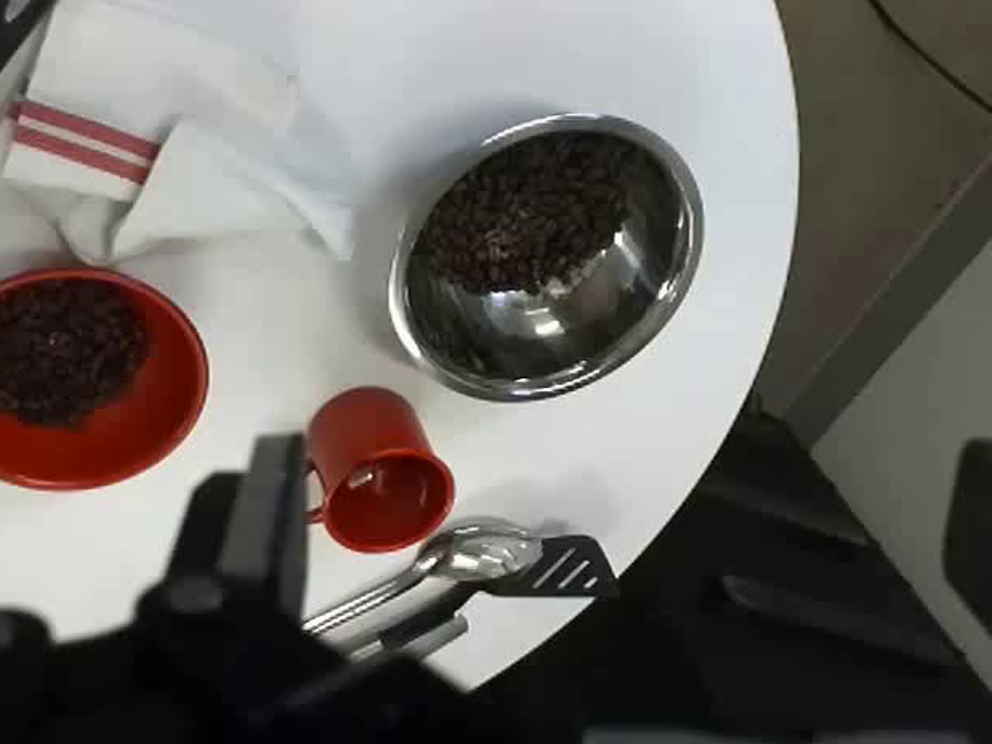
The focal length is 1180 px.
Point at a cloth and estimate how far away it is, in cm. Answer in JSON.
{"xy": [156, 154], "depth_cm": 65.9}
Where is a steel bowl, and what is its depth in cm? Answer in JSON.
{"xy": [512, 347], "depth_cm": 79.5}
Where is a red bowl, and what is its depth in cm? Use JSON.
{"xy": [42, 459], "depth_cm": 74.0}
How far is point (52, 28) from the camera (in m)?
0.62
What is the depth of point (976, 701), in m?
1.32
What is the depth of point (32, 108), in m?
0.64
